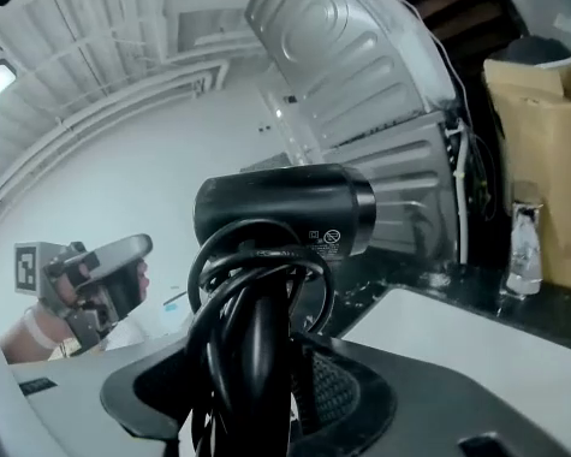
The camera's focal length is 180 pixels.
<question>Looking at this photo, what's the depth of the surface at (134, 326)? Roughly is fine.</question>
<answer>1.43 m.</answer>
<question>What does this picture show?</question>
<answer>It shows a close view of a black hair dryer between gripper fingers, beside a counter with a white sink, while a hand on the left holds another gripper device.</answer>
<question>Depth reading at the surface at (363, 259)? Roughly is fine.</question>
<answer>0.48 m.</answer>
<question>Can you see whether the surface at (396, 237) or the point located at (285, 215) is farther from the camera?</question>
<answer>The surface at (396, 237).</answer>
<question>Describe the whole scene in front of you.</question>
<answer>A black hair dryer with its cord bundled around it is in the centre of the view, near a dark counter with a white basin and a metal faucet. On the left, a person's hand holds a gripper device with a square black-and-white marker on it. Behind are ribbed grey metal panels, a plain pale wall, a ceiling with exposed beams and pipes, and a cardboard box on the right.</answer>
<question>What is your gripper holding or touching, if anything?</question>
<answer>It is holding a black hair dryer with its cord bundled up.</answer>
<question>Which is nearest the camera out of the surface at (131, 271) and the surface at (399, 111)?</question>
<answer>The surface at (131, 271).</answer>
